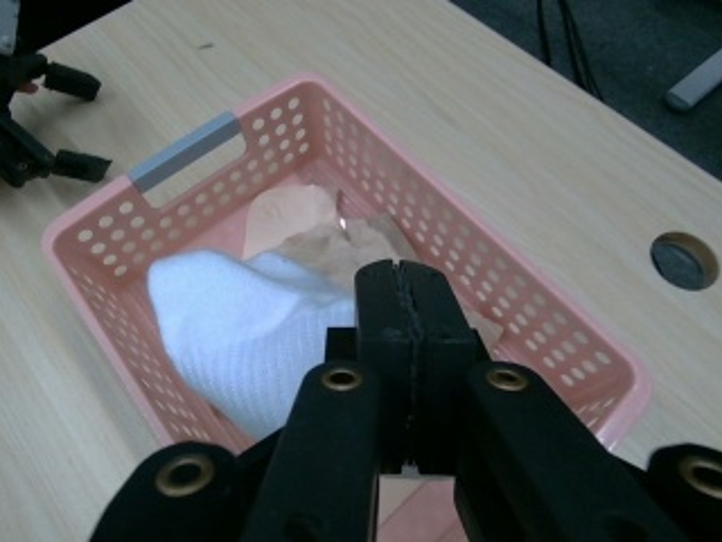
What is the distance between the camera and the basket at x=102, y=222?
31.3 cm or so.
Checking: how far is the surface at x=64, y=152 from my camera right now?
37.0 cm from the camera.
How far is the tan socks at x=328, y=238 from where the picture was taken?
That's 35.7 cm.
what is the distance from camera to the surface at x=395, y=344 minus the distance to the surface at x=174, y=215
-26.3 cm, approximately.
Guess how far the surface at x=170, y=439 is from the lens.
The surface at x=170, y=439 sits about 23.7 cm away.
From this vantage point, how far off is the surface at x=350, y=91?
I'd say 44.6 cm.
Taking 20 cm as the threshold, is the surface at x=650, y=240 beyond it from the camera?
Yes
